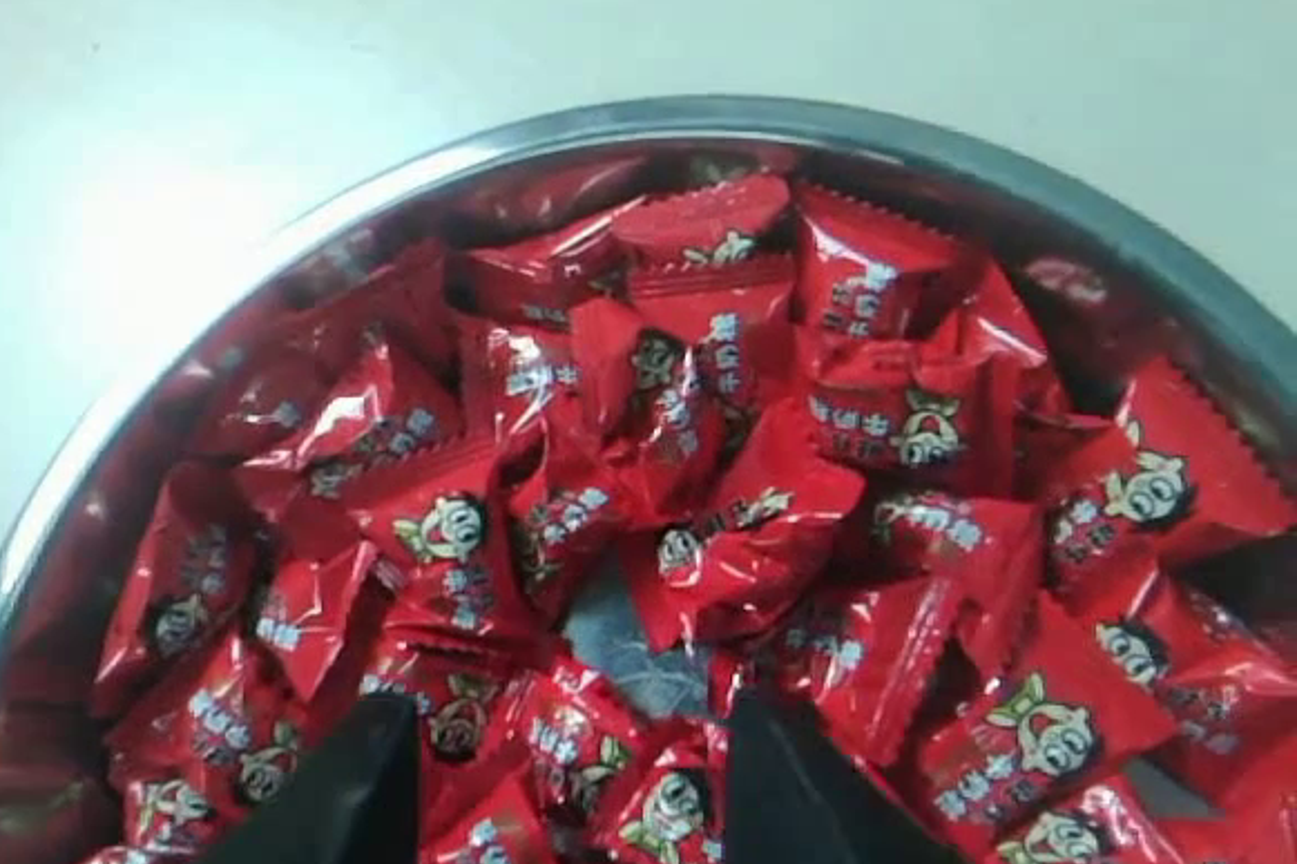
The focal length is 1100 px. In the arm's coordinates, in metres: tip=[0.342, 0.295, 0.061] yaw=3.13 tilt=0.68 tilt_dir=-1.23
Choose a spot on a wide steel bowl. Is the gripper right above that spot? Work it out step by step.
Wide steel bowl: at (14, 807)
Going straight down, the gripper lands at: (660, 777)
Error right in the picture: about -0.110 m
Error up in the picture: about -0.006 m
Picture right, in the arm's axes = (cos(yaw), sin(yaw)) = (cos(3.13), sin(3.13)) = (-1.000, 0.012)
Picture up, in the arm's axes = (-sin(yaw), cos(yaw)) = (-0.012, -1.000)
Move = error right * picture right + error up * picture up = -0.110 * (-1.000, 0.012) + (-0.006) * (-0.012, -1.000) = (0.110, 0.005) m
Goal = tip + move = (0.342, 0.295) + (0.110, 0.005) = (0.452, 0.300) m
Length of the move = sqrt(0.110^2 + 0.005^2) = 0.110 m
Lined up (within 0.02 m)? 0.110 >= 0.02, so no
